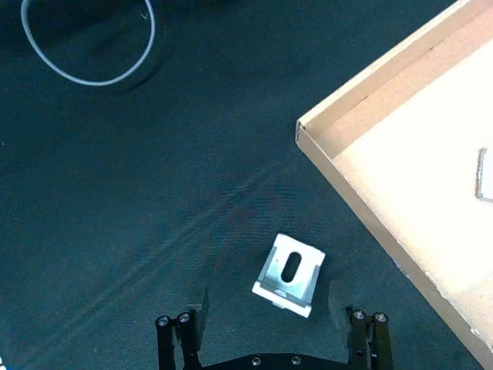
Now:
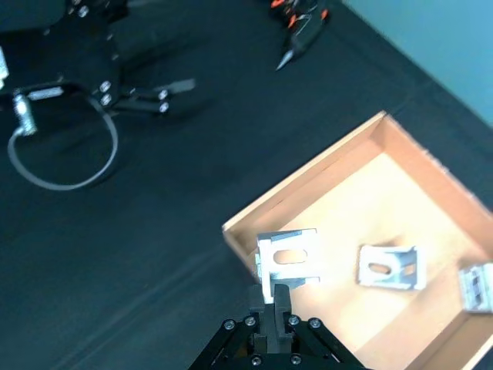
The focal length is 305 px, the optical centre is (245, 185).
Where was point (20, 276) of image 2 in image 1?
[62, 191]
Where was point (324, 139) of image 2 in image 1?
[427, 11]
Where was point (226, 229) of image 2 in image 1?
[303, 123]
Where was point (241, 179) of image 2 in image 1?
[313, 70]
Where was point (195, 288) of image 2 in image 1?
[261, 204]
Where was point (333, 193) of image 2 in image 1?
[441, 83]
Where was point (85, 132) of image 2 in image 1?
[118, 25]
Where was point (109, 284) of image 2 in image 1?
[159, 199]
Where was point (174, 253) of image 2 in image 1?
[233, 164]
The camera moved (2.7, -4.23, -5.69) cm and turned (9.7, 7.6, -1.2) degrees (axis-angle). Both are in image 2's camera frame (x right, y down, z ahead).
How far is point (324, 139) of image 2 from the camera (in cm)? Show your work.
Match in image 1: (427, 11)
Lens distortion: small
With the camera's turn undone = (427, 11) rotated by (-9.7, -7.6, 1.2) degrees = (368, 85)
Shift in y = 85 − 139 = -54 px
Pixels from centre = 85 − 185 = -100 px
Depth = (focal length × move down − pixels from centre × move ahead) / shift = (305 × (-4.23) − (-100) × (-5.69)) / (-54) = (-1290.15 − 569) / (-54) = -1859.15 / (-54) = 34.4 cm
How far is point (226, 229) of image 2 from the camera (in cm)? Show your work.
Match in image 1: (303, 123)
Lens distortion: small
With the camera's turn undone = (303, 123) rotated by (-9.7, -7.6, 1.2) degrees = (262, 177)
Shift in y = 177 − 229 = -52 px
Pixels from centre = 177 − 185 = -8 px
Depth = (focal length × move down − pixels from centre × move ahead) / shift = (305 × (-4.23) − (-8) × (-5.69)) / (-52) = (-1290.15 − 45.52) / (-52) = -1335.67 / (-52) = 25.7 cm
